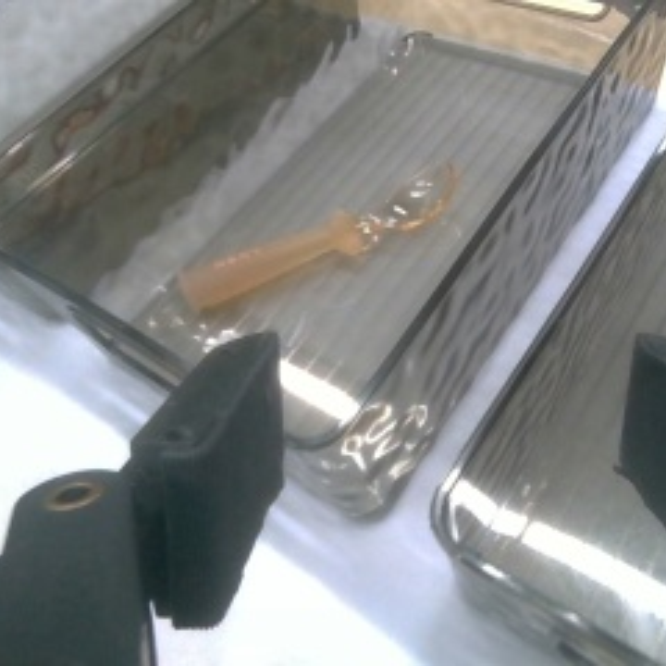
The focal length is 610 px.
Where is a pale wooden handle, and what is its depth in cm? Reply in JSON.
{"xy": [217, 281], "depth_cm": 26.0}
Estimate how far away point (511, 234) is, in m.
0.20
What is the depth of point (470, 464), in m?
0.14
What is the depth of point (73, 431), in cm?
24.7
